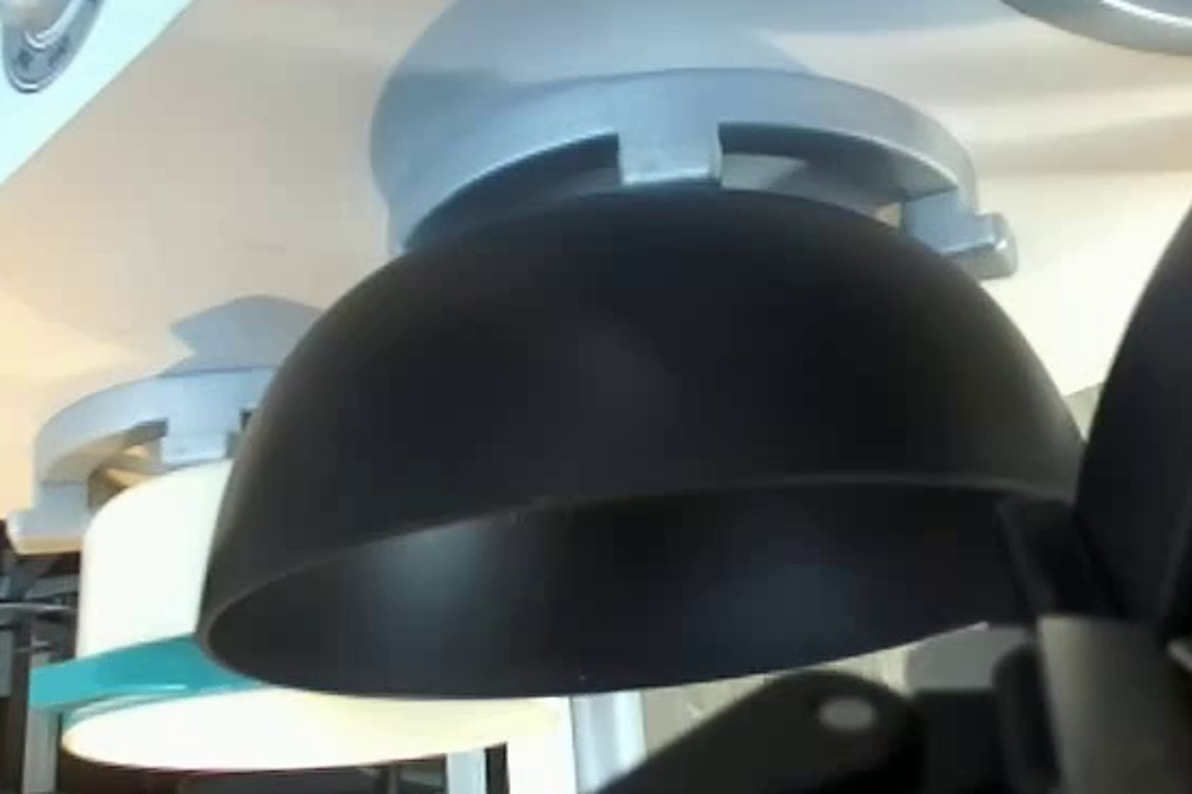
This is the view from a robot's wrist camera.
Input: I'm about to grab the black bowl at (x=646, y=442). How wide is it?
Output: 6in
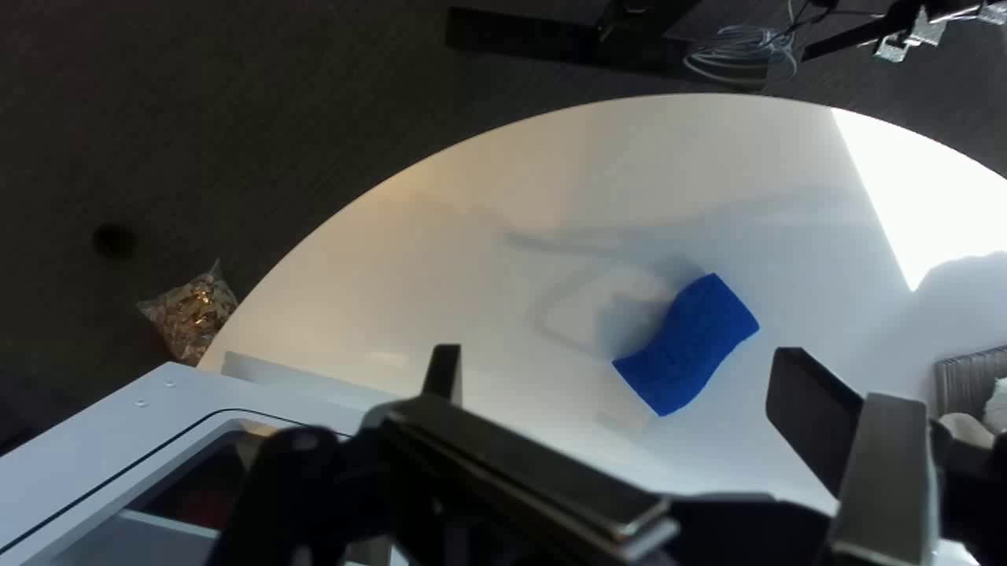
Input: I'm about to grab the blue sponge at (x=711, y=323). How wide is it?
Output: 2in
